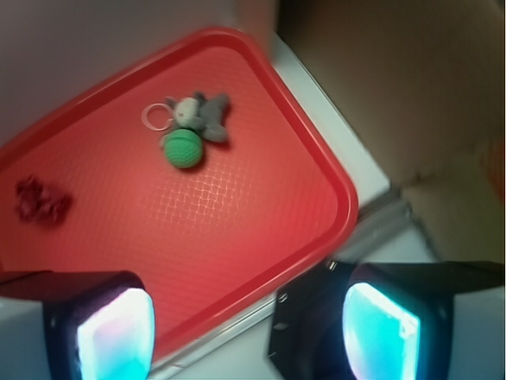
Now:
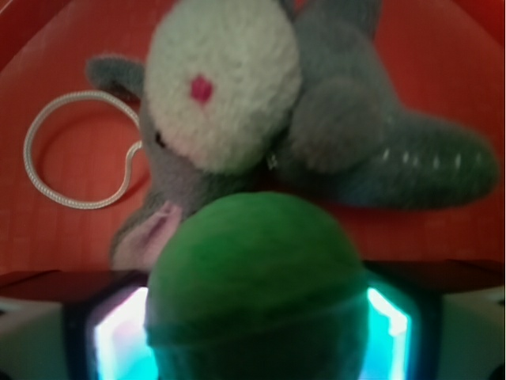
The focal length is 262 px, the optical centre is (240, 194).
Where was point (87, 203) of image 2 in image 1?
[157, 129]
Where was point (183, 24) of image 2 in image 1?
[182, 105]
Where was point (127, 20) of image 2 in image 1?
[177, 85]
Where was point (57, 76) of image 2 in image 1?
[155, 95]
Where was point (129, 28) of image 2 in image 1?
[177, 87]
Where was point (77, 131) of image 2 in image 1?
[158, 112]
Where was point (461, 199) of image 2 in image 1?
[219, 141]
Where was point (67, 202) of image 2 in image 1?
[152, 127]
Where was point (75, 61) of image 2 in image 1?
[161, 93]
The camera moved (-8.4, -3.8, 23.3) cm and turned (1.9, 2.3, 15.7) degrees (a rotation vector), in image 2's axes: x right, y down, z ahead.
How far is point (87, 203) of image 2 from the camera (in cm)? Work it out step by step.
Same point in image 1: (157, 129)
Lens distortion: small
Corrected for the turn = (157, 129) rotated by (-1.9, -2.3, -15.7) degrees = (132, 164)
Parallax in x = 132 − 87 = 45 px
Pixels from centre = 132 − 240 = -108 px
Depth = (focal length × move right − pixels from centre × move ahead) / parallax = (262 × (-8.4) − (-108) × 23.3) / 45 = (-2200.8 − (-2516.4)) / 45 = 315.6 / 45 = 7.0 cm
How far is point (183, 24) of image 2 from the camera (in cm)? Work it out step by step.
Same point in image 1: (182, 105)
Lens distortion: too large to triangulate
Depth by eye ≈ 3.5 cm
